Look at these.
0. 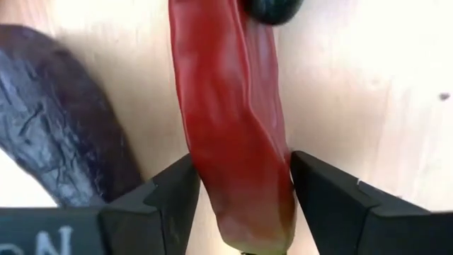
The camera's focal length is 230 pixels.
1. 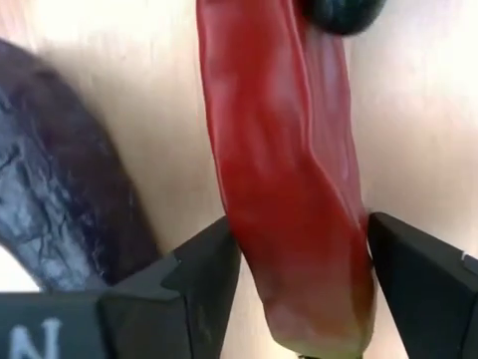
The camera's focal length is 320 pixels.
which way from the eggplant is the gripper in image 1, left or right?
right
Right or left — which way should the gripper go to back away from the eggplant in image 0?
right
